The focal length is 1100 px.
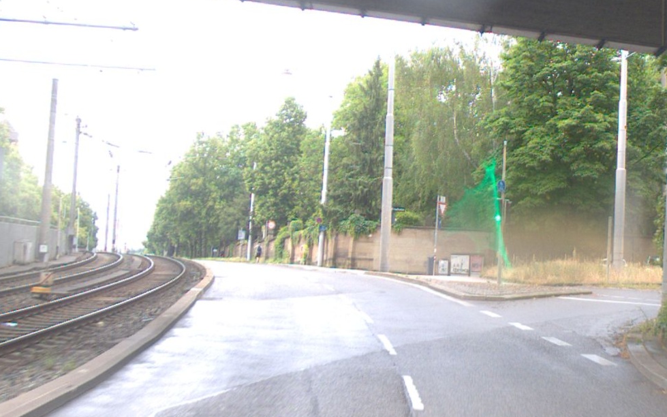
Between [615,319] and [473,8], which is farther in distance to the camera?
[615,319]

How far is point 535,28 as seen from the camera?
17.8m

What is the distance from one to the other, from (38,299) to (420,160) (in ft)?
139

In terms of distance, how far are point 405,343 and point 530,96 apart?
44.4 metres

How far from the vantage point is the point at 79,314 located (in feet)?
79.1

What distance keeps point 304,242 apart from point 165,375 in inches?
2621

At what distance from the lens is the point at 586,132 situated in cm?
5901

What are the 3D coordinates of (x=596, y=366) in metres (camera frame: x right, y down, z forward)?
(3.79, 2.17, 15.52)

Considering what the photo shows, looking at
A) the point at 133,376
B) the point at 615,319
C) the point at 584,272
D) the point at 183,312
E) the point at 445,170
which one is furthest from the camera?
the point at 445,170

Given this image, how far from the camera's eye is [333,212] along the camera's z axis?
70.9m

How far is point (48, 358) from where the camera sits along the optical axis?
1575 cm

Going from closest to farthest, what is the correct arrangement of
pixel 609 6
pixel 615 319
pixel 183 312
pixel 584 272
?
pixel 609 6
pixel 183 312
pixel 615 319
pixel 584 272

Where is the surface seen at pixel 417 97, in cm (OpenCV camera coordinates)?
(519, -650, 6792)

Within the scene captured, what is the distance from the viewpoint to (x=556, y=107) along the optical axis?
202 feet

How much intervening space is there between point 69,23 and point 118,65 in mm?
1288

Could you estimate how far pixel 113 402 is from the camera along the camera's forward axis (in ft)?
37.4

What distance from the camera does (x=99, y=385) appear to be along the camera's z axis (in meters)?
12.4

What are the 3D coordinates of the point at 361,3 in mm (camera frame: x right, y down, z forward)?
(461, -3103, 17730)

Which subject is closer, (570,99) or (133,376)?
(133,376)

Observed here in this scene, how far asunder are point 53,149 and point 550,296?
27.4m

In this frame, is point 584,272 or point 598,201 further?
point 598,201

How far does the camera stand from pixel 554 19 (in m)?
17.2

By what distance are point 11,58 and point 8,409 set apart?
16043 millimetres
